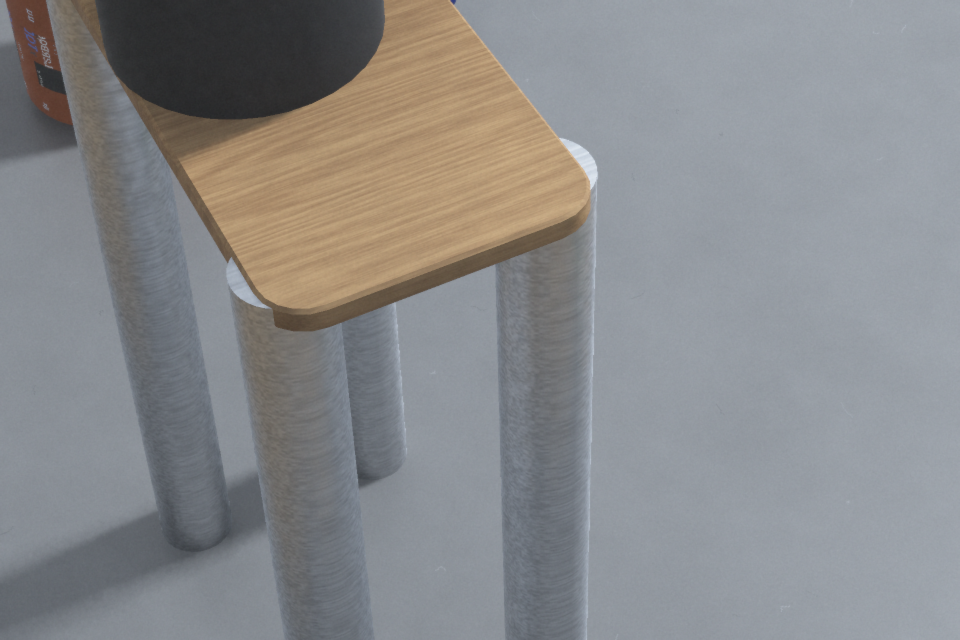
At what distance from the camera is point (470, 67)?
1.857ft

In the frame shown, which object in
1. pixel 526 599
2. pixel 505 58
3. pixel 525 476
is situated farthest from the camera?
pixel 505 58

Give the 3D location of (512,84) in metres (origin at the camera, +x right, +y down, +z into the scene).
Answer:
(0.008, -0.062, 0.561)

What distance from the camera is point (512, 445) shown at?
605mm

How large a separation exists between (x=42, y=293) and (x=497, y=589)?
0.240m

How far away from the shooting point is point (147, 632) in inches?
30.26

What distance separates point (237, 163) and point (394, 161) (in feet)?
0.130

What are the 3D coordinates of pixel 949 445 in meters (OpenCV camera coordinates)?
(0.179, 0.048, 0.818)

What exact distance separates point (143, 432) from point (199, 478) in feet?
0.093

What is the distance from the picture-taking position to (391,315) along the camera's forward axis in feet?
2.483

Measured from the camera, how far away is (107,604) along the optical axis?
77.7cm

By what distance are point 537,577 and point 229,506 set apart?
186 millimetres

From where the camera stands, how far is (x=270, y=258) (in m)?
0.520

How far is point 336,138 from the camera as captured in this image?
0.549m

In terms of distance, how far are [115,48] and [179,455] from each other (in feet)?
0.745

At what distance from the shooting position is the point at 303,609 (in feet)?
1.975

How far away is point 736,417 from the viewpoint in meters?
0.830

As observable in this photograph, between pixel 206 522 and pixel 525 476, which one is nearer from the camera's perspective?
pixel 525 476

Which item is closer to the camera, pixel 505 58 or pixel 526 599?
pixel 526 599

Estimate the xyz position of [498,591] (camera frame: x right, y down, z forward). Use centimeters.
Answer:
(0.7, 9.8, 77.7)

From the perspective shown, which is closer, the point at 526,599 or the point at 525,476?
the point at 525,476

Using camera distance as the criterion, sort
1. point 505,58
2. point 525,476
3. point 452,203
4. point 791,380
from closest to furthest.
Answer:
point 452,203 → point 525,476 → point 791,380 → point 505,58
